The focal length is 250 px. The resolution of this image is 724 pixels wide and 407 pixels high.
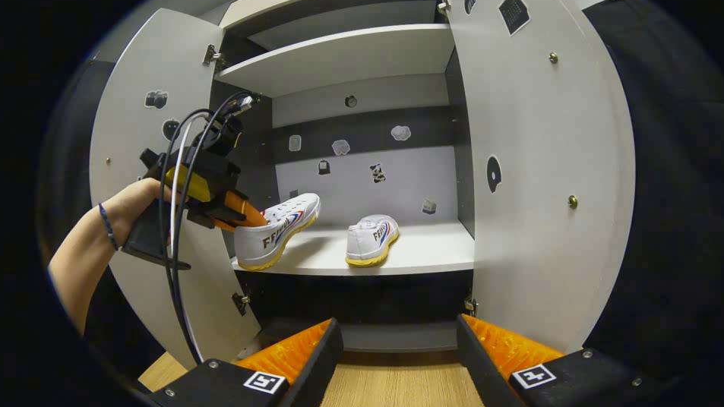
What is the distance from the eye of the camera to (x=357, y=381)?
0.421 metres

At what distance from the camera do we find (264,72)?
1.482 ft

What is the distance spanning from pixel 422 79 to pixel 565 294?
2.143 ft

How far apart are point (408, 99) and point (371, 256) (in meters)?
0.476

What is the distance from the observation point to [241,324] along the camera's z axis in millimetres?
416

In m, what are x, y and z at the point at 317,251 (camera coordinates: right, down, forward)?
(-0.094, 0.114, 0.492)

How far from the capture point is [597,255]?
0.246 ft

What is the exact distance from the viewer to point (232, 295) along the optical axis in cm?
41.7

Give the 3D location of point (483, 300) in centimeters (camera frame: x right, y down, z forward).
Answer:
(17.2, 16.1, 29.2)

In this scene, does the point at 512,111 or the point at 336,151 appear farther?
the point at 336,151

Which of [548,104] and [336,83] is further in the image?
[336,83]

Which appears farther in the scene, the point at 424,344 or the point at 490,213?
the point at 424,344

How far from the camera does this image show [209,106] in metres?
0.395

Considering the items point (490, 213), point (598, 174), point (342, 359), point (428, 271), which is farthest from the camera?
point (342, 359)

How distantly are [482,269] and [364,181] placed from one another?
1.390ft

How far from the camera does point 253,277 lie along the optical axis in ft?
1.693

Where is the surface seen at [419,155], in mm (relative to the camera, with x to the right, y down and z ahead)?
(149, -144, 608)

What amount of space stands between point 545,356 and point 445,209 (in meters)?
0.574

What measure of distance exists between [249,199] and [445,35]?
1.986ft

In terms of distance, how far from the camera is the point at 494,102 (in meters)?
0.202

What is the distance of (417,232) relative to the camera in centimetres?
53.8

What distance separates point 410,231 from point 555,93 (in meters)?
0.480

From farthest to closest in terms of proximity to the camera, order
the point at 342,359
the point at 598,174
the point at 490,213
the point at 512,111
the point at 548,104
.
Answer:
the point at 342,359
the point at 490,213
the point at 512,111
the point at 548,104
the point at 598,174
